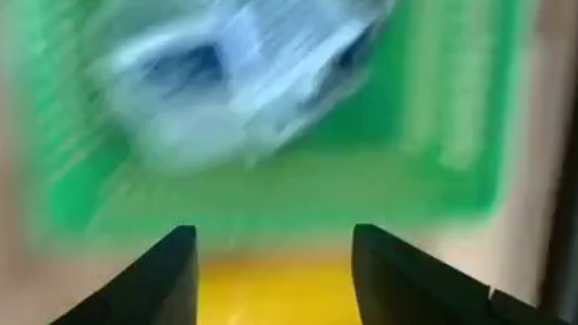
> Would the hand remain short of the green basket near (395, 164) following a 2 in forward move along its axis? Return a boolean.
True
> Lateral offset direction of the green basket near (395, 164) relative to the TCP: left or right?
My answer: right.
